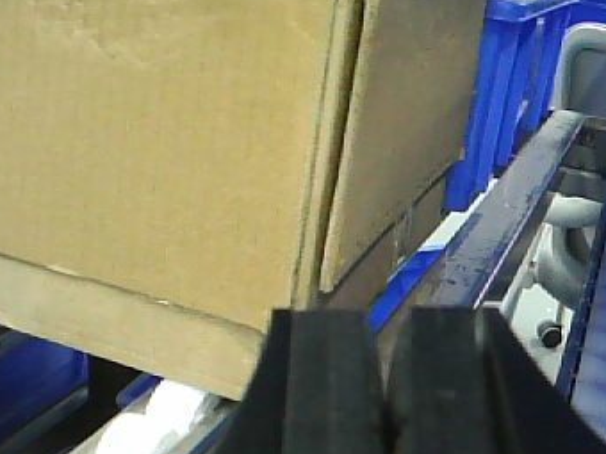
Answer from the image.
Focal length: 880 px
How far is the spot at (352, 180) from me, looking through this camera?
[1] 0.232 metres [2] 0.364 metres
2
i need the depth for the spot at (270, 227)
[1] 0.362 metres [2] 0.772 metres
1
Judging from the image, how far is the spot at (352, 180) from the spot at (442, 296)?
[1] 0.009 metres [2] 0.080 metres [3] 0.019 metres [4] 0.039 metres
2
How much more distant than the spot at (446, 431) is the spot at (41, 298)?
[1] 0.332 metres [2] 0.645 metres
1
